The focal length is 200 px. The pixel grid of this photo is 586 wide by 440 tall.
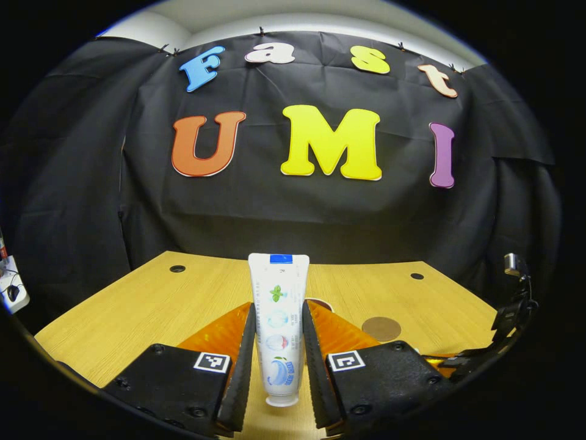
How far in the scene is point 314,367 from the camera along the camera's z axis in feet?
0.20

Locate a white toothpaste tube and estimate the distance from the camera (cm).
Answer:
(280, 278), 12.7 cm

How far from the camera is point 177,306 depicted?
1.062ft

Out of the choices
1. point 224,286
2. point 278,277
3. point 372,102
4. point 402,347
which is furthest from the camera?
point 372,102

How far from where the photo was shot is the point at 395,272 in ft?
1.83

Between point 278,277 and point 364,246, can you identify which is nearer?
point 278,277

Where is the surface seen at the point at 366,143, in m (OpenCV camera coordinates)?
(0.260, -0.303, 0.602)

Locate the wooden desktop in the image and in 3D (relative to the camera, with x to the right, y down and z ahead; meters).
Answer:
[135,305], at (-0.339, 0.210, 0.280)

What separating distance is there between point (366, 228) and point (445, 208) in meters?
0.36

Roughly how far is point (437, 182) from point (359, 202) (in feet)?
1.11

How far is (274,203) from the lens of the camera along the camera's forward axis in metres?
0.63

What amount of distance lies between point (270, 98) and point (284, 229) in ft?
1.77

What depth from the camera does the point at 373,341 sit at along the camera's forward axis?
7.9 cm

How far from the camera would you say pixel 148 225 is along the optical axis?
24.05 inches

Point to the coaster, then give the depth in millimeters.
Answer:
[380,329], 301 millimeters

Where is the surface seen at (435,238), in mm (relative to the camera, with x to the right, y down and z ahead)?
(564, 78, 618)

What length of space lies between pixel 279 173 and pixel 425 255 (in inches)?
25.99

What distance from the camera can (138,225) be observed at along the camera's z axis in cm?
59.3

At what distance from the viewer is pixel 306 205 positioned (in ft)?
2.07

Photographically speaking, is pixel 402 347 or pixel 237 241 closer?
pixel 402 347
